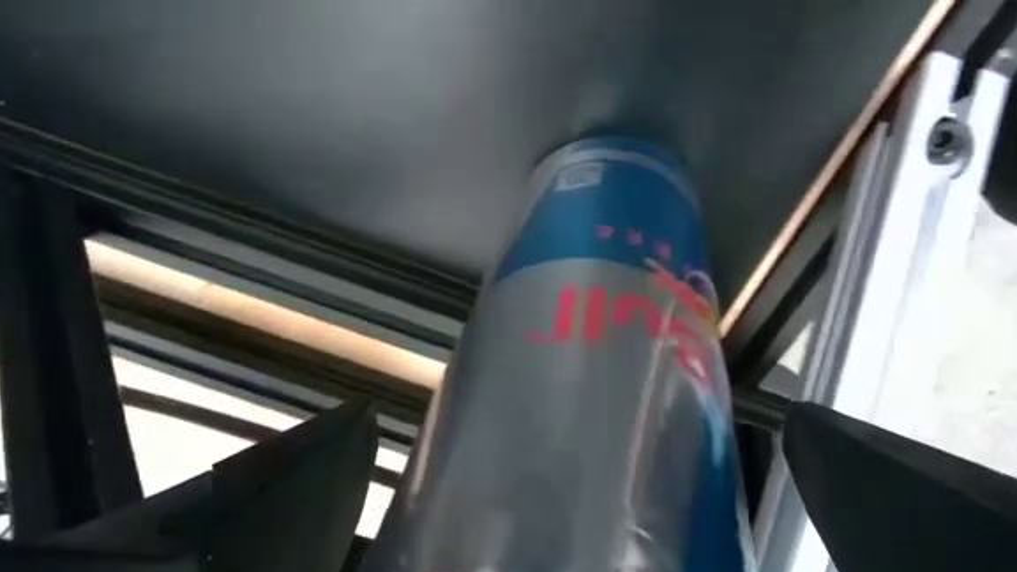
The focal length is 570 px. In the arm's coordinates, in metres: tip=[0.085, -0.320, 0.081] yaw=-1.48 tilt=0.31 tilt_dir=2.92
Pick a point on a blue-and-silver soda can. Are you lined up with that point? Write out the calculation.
Blue-and-silver soda can: at (602, 369)
Going straight down, the gripper lands at: (587, 249)
Error right in the picture ≈ 0.002 m
Error up in the picture ≈ 0.025 m (as if seen from straight overhead; perspective puts the point's pixel below the landing spot)
Picture right, in the arm's axes = (cos(yaw), sin(yaw)) = (cos(-1.48), sin(-1.48)) = (0.091, -0.996)
Picture up, in the arm's axes = (-sin(yaw), cos(yaw)) = (0.996, 0.091)
Move = error right × picture right + error up × picture up = 0.002 × (0.091, -0.996) + 0.025 × (0.996, 0.091) = (0.025, 0.000) m
Target = tip + move = (0.085, -0.320) + (0.025, 0.000) = (0.110, -0.320) m
Distance to move = √(0.025² + 0.000²) = 0.025 m
Lined up (within 0.02 m)? 0.025 ≥ 0.02, so no
